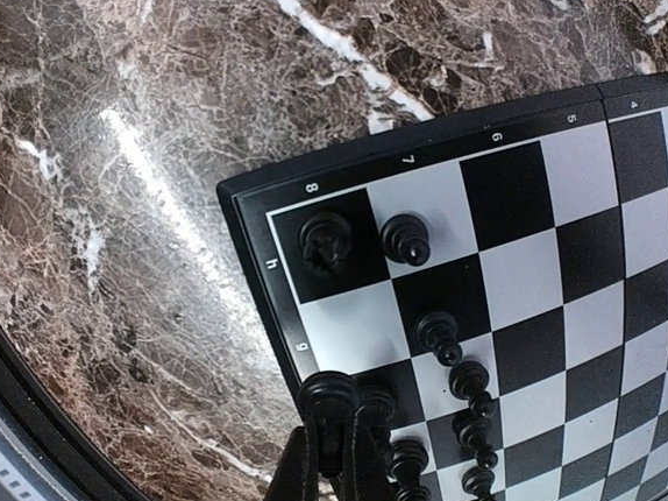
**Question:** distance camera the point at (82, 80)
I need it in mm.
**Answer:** 127 millimetres

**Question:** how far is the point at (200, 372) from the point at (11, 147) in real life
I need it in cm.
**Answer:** 13.2 centimetres

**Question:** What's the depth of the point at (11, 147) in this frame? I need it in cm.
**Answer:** 13.2 centimetres

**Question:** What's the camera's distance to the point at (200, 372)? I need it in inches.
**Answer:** 6.2 inches

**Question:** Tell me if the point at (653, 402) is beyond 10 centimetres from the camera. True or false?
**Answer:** True

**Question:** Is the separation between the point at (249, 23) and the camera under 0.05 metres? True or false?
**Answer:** False

